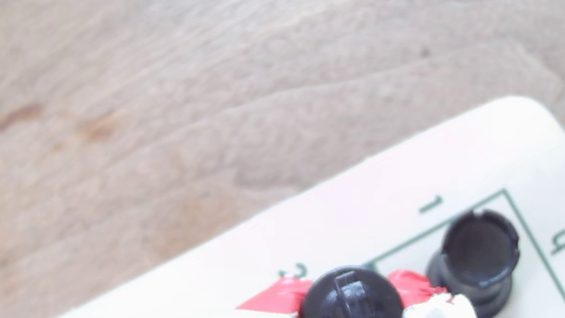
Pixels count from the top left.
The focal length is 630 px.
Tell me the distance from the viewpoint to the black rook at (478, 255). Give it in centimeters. Approximately 11.5 cm.
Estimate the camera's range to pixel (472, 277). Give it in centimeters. 11.3 cm or so.
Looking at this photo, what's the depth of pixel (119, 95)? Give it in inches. I'd say 7.5 in.
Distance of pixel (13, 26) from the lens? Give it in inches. The depth is 8.5 in.
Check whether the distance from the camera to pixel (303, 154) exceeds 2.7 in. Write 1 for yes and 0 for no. 1
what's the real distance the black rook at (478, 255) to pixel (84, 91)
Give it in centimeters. The distance is about 13.5 cm.
